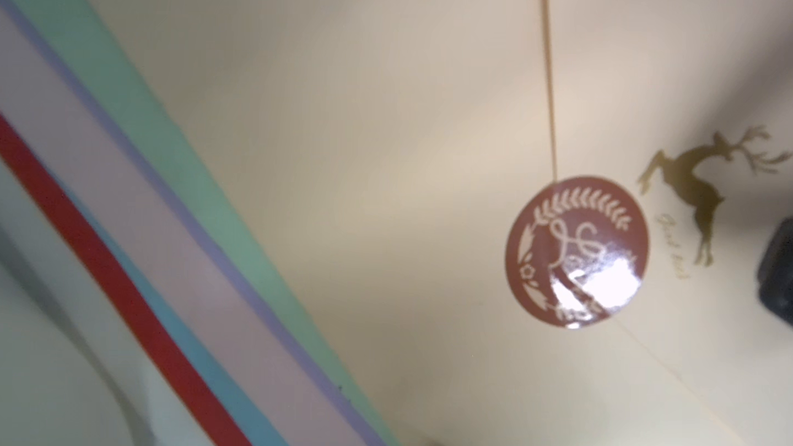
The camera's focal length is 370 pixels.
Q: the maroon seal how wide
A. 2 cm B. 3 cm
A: B.
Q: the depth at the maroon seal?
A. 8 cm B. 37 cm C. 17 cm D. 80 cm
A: A.
